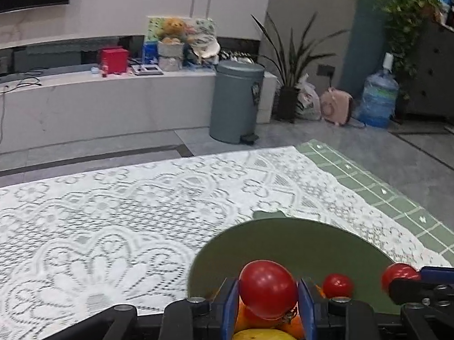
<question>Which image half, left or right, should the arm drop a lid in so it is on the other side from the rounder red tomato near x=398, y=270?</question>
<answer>Left.</answer>
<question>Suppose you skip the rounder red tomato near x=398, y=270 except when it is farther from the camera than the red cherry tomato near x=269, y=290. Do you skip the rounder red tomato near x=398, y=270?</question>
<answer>No.</answer>
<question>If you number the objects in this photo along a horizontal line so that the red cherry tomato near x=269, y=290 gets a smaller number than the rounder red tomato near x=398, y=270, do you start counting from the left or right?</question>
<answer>Left.</answer>
